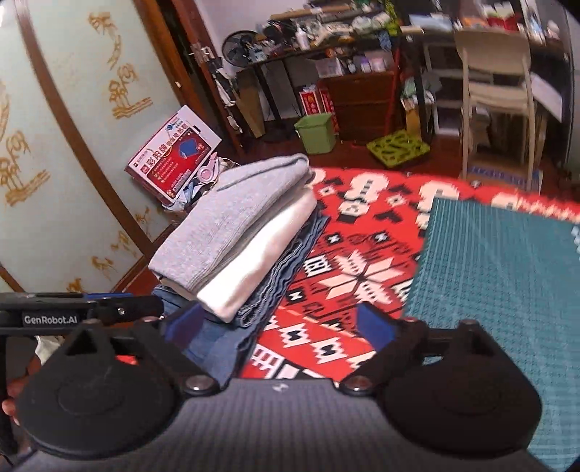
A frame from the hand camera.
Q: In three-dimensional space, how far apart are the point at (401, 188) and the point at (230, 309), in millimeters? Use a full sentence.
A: The real-world distance between the point at (401, 188) and the point at (230, 309) is approximately 340 millimeters.
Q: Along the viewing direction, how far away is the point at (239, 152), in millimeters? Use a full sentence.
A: From the viewpoint of this photo, the point at (239, 152) is 2038 millimeters away.
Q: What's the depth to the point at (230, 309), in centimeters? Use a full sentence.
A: Seen from the camera, the point at (230, 309) lies at a depth of 28.1 centimeters.
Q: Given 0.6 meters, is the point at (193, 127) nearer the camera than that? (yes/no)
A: No.
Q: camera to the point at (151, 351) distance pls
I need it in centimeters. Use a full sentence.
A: The point at (151, 351) appears at a camera distance of 6.3 centimeters.
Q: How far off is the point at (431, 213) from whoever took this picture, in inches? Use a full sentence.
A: The z-distance from the camera to the point at (431, 213) is 14.0 inches.
